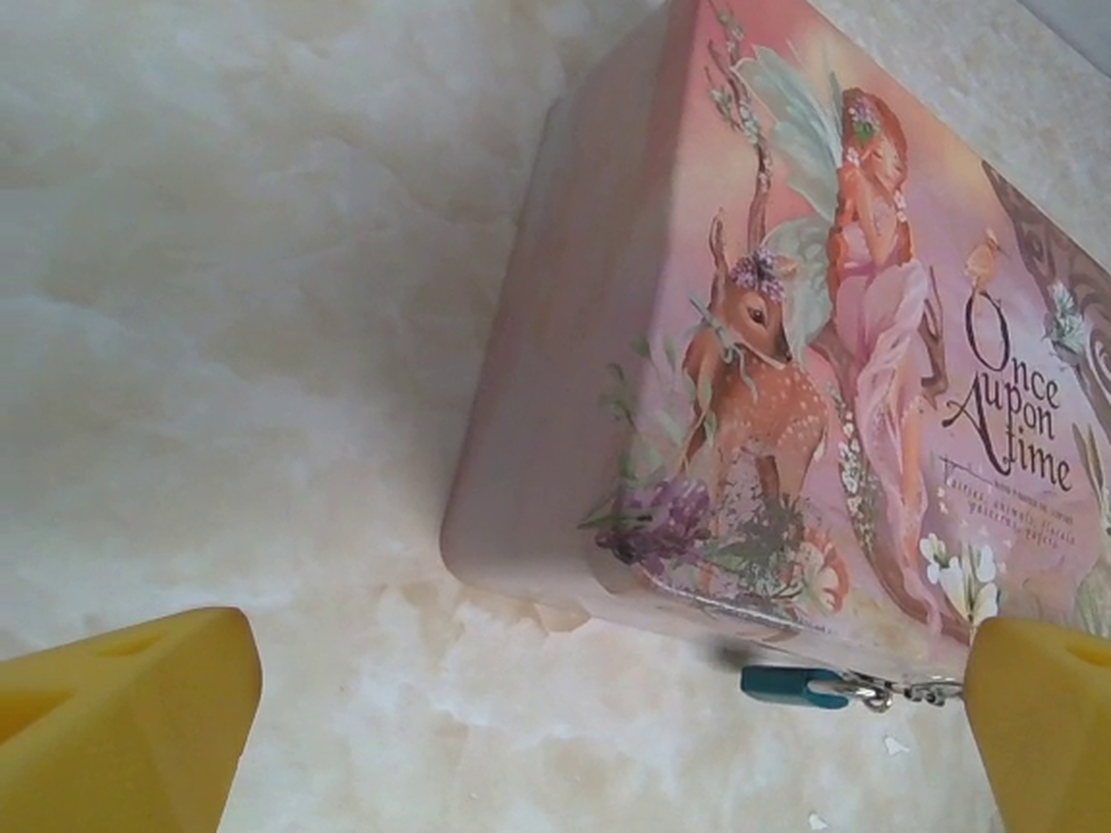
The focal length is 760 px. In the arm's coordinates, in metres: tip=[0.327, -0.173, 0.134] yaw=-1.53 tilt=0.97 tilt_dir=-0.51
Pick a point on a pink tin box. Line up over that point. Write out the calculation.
Pink tin box: at (636, 290)
Spot straight below the gripper: (308, 639)
Offset right in the picture ≈ 0.035 m
Offset up in the picture ≈ 0.073 m
Picture right, in the arm's axes = (cos(yaw), sin(yaw)) = (cos(-1.53), sin(-1.53)) = (0.041, -0.999)
Picture up, in the arm's axes = (-sin(yaw), cos(yaw)) = (0.999, 0.041)
Move = offset right × picture right + offset up × picture up = 0.035 × (0.041, -0.999) + 0.073 × (0.999, 0.041) = (0.074, -0.032) m
Target = tip + move = (0.327, -0.173) + (0.074, -0.032) = (0.401, -0.205) m
Distance to move = √(0.074² + (-0.032)²) = 0.081 m
Lined up before the move (within 0.02 m)? 0.081 ≥ 0.02, so no
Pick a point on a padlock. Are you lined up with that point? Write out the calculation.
Padlock: at (793, 685)
Spot straight below the gripper: (308, 639)
Offset right in the picture ≈ 0.137 m
Offset up in the picture ≈ -0.013 m
Picture right, in the arm's axes = (cos(yaw), sin(yaw)) = (cos(-1.53), sin(-1.53)) = (0.041, -0.999)
Picture up, in the arm's axes = (-sin(yaw), cos(yaw)) = (0.999, 0.041)
Move = offset right × picture right + offset up × picture up = 0.137 × (0.041, -0.999) + (-0.013) × (0.999, 0.041) = (-0.007, -0.137) m
Target = tip + move = (0.327, -0.173) + (-0.007, -0.137) = (0.320, -0.310) m
Distance to move = √((-0.007)² + (-0.137)²) = 0.137 m
Lined up (within 0.02 m)? 0.137 ≥ 0.02, so no
